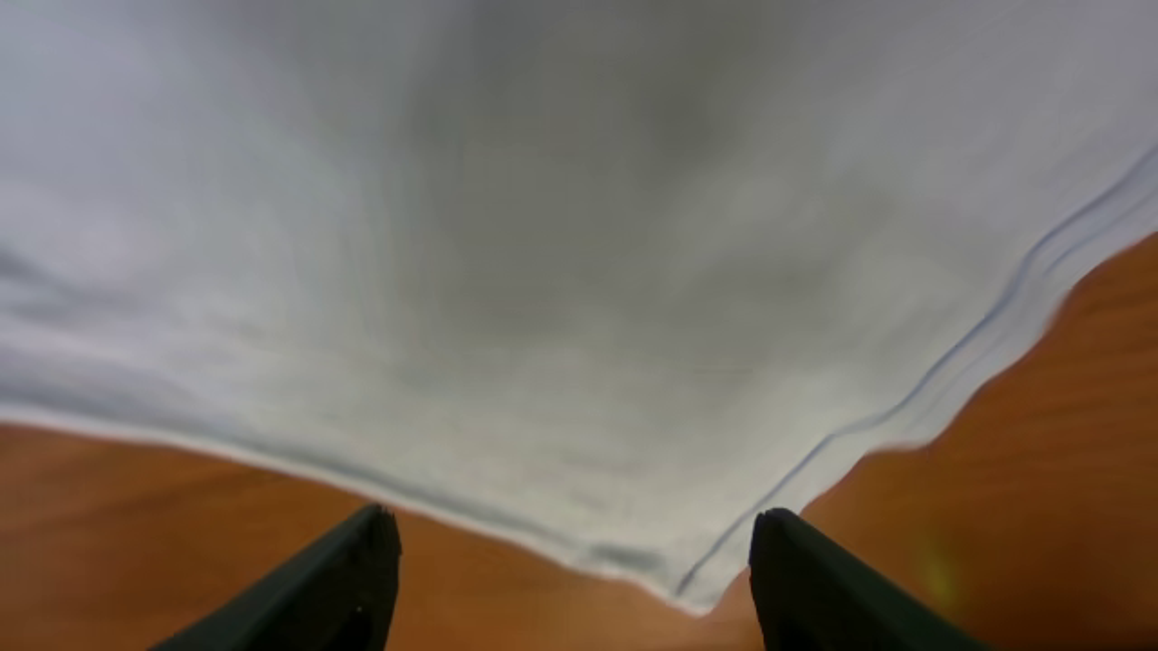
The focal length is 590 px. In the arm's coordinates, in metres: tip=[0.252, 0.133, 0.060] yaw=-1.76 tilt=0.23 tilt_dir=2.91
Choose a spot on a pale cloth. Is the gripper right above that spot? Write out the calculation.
Pale cloth: at (536, 264)
Where the gripper would land: (577, 293)
Offset right in the image ~ -0.010 m
Offset up in the image ~ 0.008 m
Image right, in the arm's axes = (cos(yaw), sin(yaw)) = (cos(-1.76), sin(-1.76)) = (-0.188, -0.982)
Image up, in the arm's axes = (-sin(yaw), cos(yaw)) = (0.982, -0.188)
Move = offset right * image right + offset up * image up = -0.010 * (-0.188, -0.982) + 0.008 * (0.982, -0.188) = (0.010, 0.008) m
Goal = tip + move = (0.252, 0.133) + (0.010, 0.008) = (0.262, 0.141) m
Distance to move = sqrt(0.010**2 + 0.008**2) = 0.013 m
Lined up (within 0.02 m)? 0.013 < 0.02, so yes
